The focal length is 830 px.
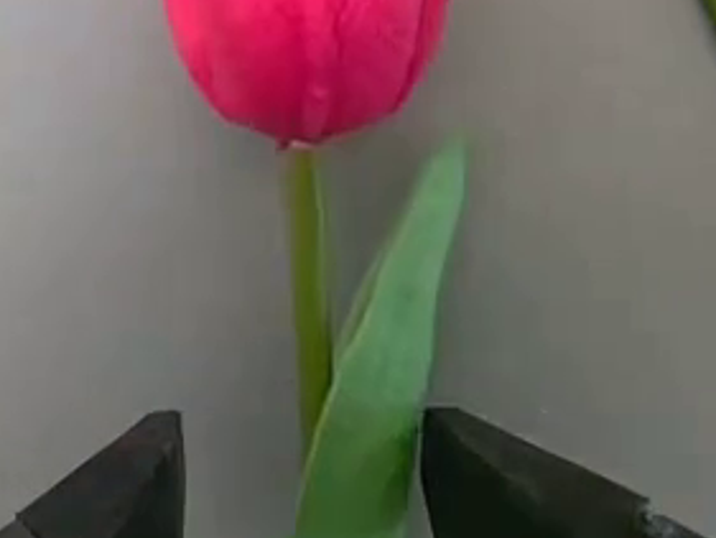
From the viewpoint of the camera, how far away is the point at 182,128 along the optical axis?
0.342 ft

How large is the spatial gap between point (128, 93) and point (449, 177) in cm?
4.3

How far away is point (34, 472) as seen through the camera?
11.1 centimetres

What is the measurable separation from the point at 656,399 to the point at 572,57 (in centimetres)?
4.9

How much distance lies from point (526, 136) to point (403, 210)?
0.02m

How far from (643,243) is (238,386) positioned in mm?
58

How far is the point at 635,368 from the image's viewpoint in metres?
0.12

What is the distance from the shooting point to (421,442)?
10.7cm

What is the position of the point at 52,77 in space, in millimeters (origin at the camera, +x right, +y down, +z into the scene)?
(-39, -24, 101)

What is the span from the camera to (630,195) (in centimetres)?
11.7

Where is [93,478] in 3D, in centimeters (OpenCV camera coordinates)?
(-2.6, 2.1, 7.8)

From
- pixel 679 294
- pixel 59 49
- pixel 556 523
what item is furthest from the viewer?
pixel 679 294

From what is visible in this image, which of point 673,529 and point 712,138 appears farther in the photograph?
point 712,138

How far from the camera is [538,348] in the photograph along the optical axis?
0.12 meters

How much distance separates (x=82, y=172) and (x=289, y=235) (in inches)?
1.10

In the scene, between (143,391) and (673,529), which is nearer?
(673,529)

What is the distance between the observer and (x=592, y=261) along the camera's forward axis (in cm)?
11.8

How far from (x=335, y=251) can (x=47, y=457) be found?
50 millimetres

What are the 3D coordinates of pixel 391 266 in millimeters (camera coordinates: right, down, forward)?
(4, 0, 105)

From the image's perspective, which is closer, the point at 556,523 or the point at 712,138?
the point at 556,523

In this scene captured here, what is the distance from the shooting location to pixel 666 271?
0.12 m

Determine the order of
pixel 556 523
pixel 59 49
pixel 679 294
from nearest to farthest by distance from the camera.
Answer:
1. pixel 556 523
2. pixel 59 49
3. pixel 679 294

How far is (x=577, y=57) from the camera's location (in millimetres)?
112
